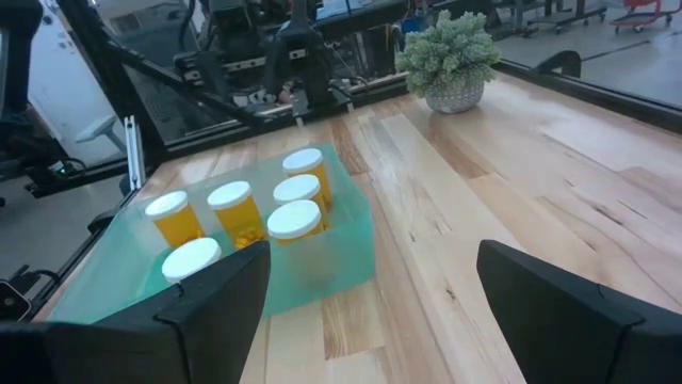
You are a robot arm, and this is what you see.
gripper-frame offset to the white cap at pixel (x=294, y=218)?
left by 0.049 meters, down by 0.059 meters, forward by 0.155 meters

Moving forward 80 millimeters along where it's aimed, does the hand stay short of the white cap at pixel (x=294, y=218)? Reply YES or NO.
YES

